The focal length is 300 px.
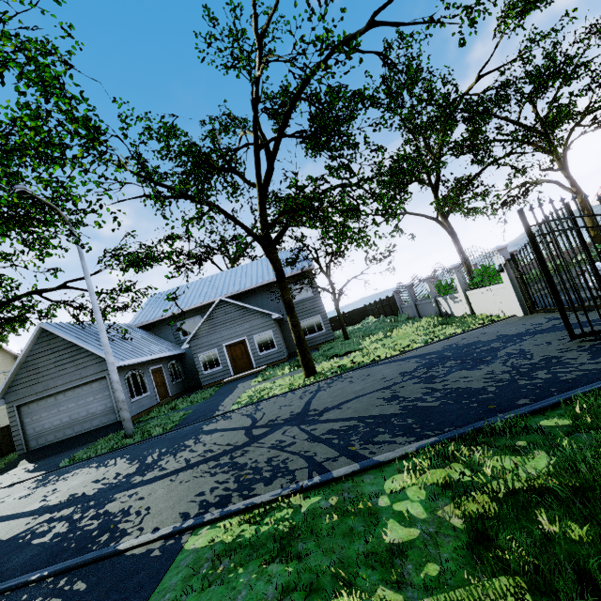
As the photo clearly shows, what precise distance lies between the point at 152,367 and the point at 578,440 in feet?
67.5

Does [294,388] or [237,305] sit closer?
[294,388]

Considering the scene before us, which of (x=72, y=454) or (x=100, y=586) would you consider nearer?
(x=100, y=586)

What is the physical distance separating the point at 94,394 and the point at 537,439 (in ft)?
61.3

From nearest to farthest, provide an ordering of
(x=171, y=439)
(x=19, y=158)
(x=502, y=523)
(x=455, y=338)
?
1. (x=502, y=523)
2. (x=19, y=158)
3. (x=171, y=439)
4. (x=455, y=338)

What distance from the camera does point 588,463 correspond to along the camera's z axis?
9.05ft

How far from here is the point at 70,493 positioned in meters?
7.44

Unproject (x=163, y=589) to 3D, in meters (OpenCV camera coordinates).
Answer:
(-1.36, 2.86, 2.98)

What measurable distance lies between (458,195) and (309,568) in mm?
25710

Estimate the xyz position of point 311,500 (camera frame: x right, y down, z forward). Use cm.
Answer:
(13, 249, 373)

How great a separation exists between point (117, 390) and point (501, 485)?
13692mm

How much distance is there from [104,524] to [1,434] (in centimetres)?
2110

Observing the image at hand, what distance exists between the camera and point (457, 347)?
9.07 m

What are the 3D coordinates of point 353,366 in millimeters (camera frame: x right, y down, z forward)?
(2066, 2578, 11703)

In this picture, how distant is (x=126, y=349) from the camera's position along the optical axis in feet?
58.2

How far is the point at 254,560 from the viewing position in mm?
2957

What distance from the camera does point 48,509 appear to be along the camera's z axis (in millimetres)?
6805

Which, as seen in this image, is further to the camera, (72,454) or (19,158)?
(72,454)

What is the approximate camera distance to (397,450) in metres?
4.30

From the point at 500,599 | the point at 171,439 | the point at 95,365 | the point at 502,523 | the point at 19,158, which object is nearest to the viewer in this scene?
the point at 500,599

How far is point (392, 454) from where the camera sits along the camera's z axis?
4.24m

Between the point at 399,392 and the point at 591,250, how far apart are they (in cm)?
2772

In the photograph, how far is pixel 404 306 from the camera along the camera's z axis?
22.9 metres
